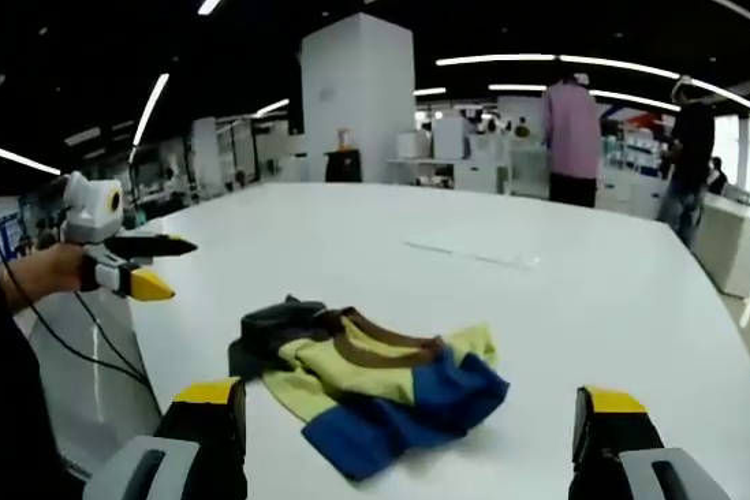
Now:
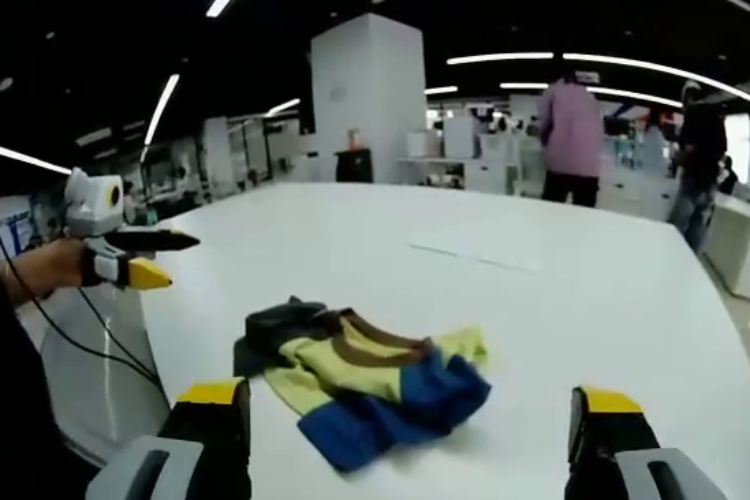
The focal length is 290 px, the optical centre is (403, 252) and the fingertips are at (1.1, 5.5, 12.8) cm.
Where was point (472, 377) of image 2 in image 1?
[489, 375]
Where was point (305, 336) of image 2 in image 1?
[305, 337]
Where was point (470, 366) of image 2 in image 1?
[485, 364]
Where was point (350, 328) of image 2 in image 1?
[352, 328]
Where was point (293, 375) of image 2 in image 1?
[293, 378]
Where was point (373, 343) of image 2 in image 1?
[378, 343]
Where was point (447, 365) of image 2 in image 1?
[460, 364]
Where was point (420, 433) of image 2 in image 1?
[434, 436]
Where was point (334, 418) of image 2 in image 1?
[341, 424]
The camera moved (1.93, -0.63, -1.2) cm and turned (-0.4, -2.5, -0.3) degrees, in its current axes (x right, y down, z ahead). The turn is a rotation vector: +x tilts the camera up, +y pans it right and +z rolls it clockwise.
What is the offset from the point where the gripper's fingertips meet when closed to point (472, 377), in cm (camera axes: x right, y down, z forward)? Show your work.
In image 1: (489, 375)
Lens distortion: significant, but it mostly cancels in the depth
Corrected for the turn = (489, 375) rotated by (0.4, 2.5, 0.3) degrees = (502, 375)
Shift in x = 502 - 472 = 30 px
Pixels from centre = 502 - 403 = 99 px
Depth = (focal length * move right - pixels from centre * move ahead) / shift = (290 * 1.93 - 99 * (-1.2)) / 30 = (559.7 - (-118.8)) / 30 = 678.5 / 30 = 22.6 cm
Right of the camera ≈ 5.9 cm
Down from the camera ≈ 10.7 cm
From the fingertips = (right, down, depth) - fingertips = (5.9, 10.7, 22.6) - (1.1, 5.5, 12.8) = (4.8, 5.2, 9.8) cm
Between the fingers? no
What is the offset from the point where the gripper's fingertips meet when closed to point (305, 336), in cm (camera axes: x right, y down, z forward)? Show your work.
In image 1: (305, 337)
Lens distortion: small
Corrected for the turn = (305, 337) rotated by (0.4, 2.5, 0.3) degrees = (319, 333)
Shift in x = 319 - 305 = 14 px
Pixels from centre = 319 - 403 = -84 px
Depth = (focal length * move right - pixels from centre * move ahead) / shift = (290 * 1.93 - (-84) * (-1.2)) / 14 = (559.7 - 100.8) / 14 = 458.9 / 14 = 32.8 cm
Right of the camera ≈ -11.9 cm
Down from the camera ≈ 10.2 cm
From the fingertips = (right, down, depth) - fingertips = (-11.9, 10.2, 32.8) - (1.1, 5.5, 12.8) = (-13.0, 4.7, 20.0) cm
Between the fingers? no
